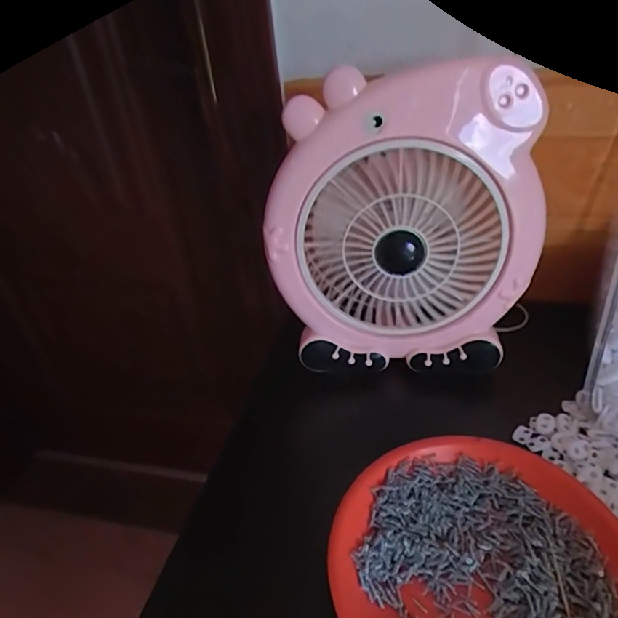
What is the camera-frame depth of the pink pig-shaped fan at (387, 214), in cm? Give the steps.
Edges: (421, 66), (421, 372)
Actual size across the line of sight ≈ 28.3 cm
Size in the image = 372 - 66 = 306 px
Focal length ≈ 490 px
Distance = focal length * actual size / size in the image = 490 * 28.3 / 306 = 45.3 cm
